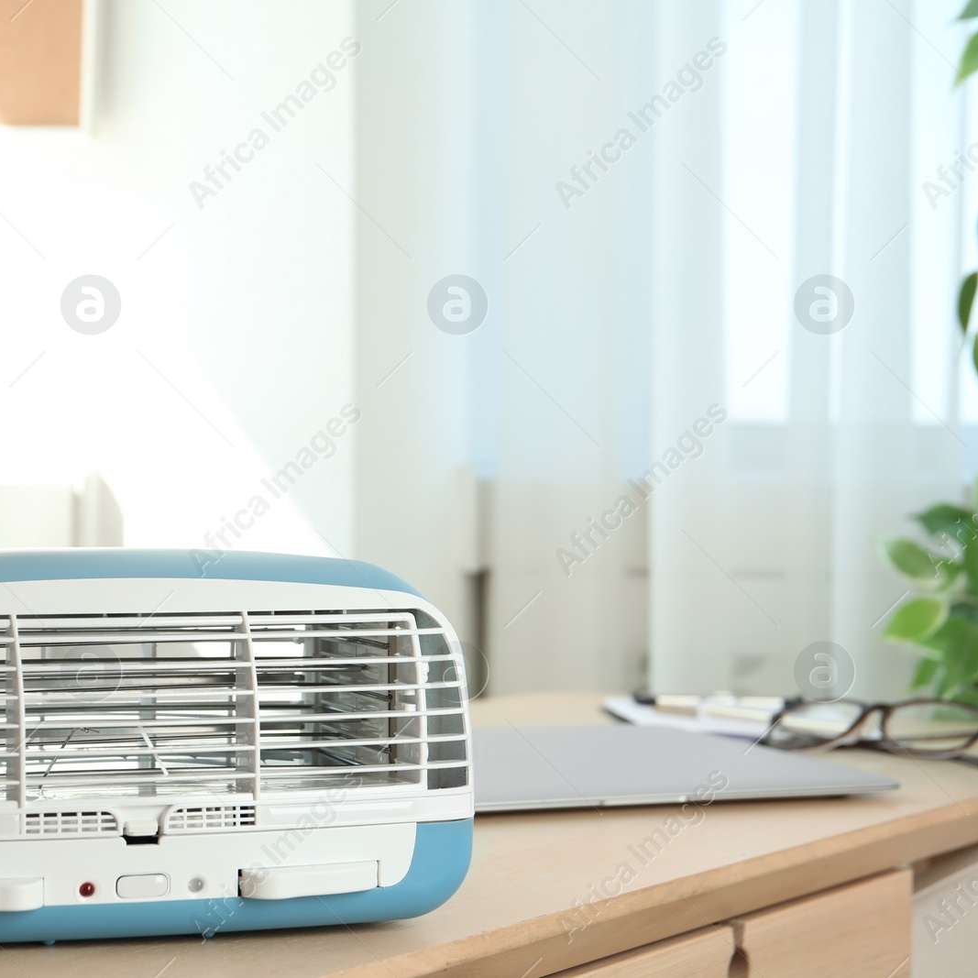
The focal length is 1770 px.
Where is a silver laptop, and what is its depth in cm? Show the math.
Location: (643, 769)
Opposite edges: (473, 763), (898, 784)
Size in pixels = sqrt((898 - 473)^2 + (784 - 763)^2) = 426 px
Actual size ≈ 22.8 cm
Depth = focal length * actual size / size in pixels = 1770 * 22.8 / 426 = 94.7 cm
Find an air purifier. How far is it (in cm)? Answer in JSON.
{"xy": [91, 748], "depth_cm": 67.9}
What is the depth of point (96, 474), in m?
1.364
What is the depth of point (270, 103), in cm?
134.3
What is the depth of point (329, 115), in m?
1.333
